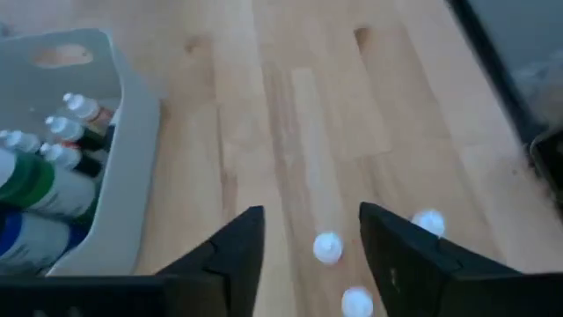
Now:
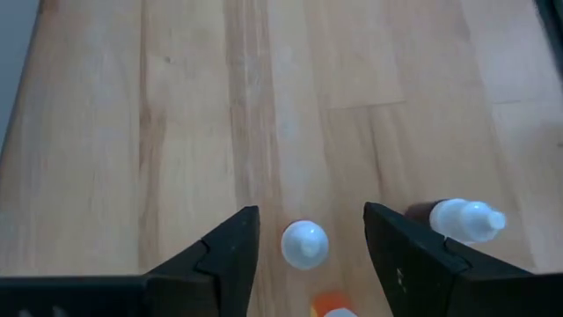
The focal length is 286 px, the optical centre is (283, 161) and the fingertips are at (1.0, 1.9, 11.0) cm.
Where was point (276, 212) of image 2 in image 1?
[311, 232]
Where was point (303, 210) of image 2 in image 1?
[327, 229]
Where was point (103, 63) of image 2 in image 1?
[196, 149]
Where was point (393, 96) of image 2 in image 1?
[384, 147]
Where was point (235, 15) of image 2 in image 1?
[273, 104]
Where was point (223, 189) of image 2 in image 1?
[275, 221]
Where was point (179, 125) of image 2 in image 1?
[245, 182]
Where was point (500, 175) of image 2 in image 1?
[470, 198]
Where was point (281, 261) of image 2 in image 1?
[317, 264]
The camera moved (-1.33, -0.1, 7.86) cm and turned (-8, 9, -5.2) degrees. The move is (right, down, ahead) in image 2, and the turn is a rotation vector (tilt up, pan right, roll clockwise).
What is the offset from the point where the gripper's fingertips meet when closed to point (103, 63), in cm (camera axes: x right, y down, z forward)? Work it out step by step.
Match in image 1: (196, 149)
Lens distortion: small
With the camera's turn undone = (196, 149) rotated by (8, -9, 5.2) degrees = (145, 96)
Shift in x = 145 - 103 = 42 px
Pixels from centre = 145 - 283 = -138 px
Depth = (focal length * move right - pixels from centre * move ahead) / shift = (286 * (-1.33) - (-138) * 7.86) / 42 = (-380.38 - (-1084.68)) / 42 = 704.3 / 42 = 16.8 cm
Right of the camera: about -10.8 cm
Down from the camera: about -5.8 cm
From the fingertips = (right, down, depth) - fingertips = (-10.8, -5.8, 16.8) - (1.0, 1.9, 11.0) = (-11.8, -7.7, 5.8) cm
Would the fingertips close on that exact spot? no
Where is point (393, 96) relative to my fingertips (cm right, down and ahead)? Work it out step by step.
Match in image 1: (384, 147)
Lens distortion: small
With the camera's turn undone = (384, 147) rotated by (8, -9, 5.2) degrees = (339, 115)
Shift in x = 339 - 393 = -54 px
Pixels from centre = 339 - 283 = 56 px
Depth = (focal length * move right - pixels from centre * move ahead) / shift = (286 * (-1.33) - 56 * 7.86) / (-54) = (-380.38 - 440.16) / (-54) = -820.54 / (-54) = 15.2 cm
Right of the camera = (x - centre x) * depth / focal length = (393 - 283) * 15.2 / 286 = 5.8 cm
Down from the camera = (y - centre y) * depth / focal length = (96 - 161) * 15.2 / 286 = -3.5 cm
From the fingertips = (right, down, depth) - fingertips = (5.8, -3.5, 15.2) - (1.0, 1.9, 11.0) = (4.8, -5.4, 4.2) cm
Would the fingertips close on that exact spot? no
